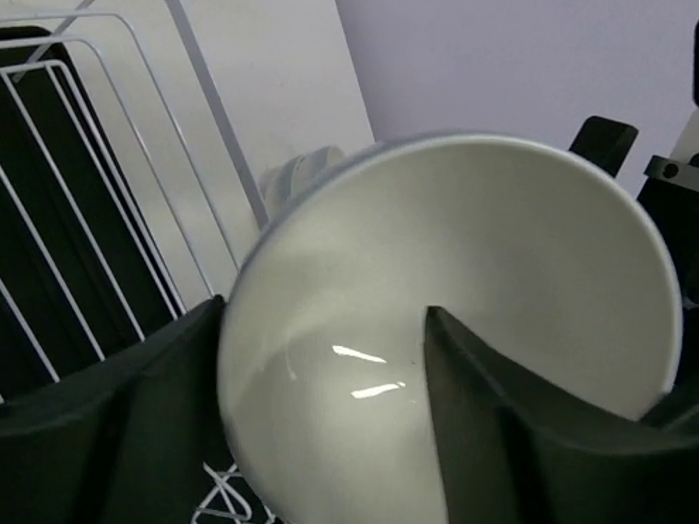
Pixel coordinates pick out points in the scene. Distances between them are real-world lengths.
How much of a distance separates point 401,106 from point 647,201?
2.171ft

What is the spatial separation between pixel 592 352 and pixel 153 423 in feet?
0.372

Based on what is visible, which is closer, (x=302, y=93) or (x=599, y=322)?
(x=599, y=322)

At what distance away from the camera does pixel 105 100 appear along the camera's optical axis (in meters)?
0.434

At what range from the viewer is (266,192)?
0.590 meters

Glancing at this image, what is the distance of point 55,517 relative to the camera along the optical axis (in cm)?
6.4

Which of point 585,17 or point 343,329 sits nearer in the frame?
point 343,329

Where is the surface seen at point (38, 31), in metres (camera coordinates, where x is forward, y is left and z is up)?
(0.345, 0.199, 0.147)

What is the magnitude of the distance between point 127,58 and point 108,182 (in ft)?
0.526

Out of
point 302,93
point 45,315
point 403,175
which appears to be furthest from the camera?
point 302,93

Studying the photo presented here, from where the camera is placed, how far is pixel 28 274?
1.002ft

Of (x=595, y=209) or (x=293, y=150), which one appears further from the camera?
(x=293, y=150)

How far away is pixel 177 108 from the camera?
0.500m

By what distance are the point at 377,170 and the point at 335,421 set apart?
0.236 ft

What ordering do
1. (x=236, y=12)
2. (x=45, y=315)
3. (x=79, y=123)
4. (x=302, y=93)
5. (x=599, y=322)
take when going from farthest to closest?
(x=302, y=93), (x=236, y=12), (x=79, y=123), (x=45, y=315), (x=599, y=322)

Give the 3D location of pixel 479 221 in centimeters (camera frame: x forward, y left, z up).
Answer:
(13.9, -3.3, 1.0)

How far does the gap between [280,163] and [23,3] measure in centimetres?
29.3

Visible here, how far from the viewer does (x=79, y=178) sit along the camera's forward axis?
13.52 inches

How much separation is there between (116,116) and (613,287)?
41.3 cm

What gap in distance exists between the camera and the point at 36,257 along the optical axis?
0.310 m

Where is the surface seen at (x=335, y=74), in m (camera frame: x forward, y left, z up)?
(0.776, 0.020, 0.266)

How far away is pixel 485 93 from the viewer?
800 millimetres

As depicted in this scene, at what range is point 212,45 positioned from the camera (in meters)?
0.556
